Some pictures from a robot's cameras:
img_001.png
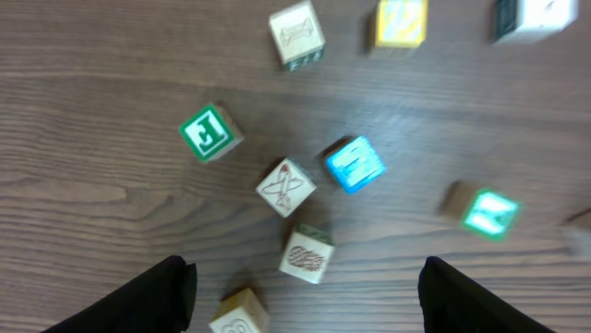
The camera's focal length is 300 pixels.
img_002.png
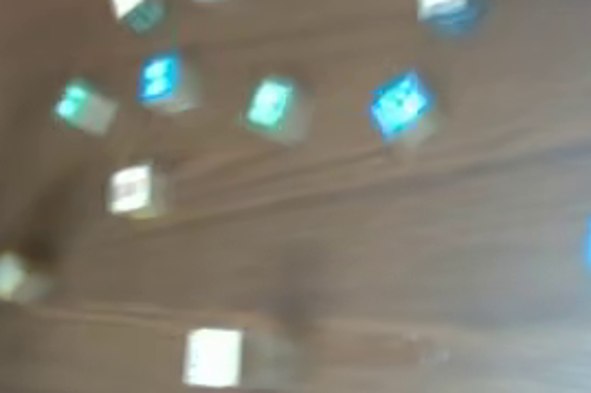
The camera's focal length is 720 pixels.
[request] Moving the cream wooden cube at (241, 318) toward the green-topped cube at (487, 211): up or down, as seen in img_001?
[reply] up
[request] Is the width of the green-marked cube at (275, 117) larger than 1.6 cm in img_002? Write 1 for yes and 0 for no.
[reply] 1
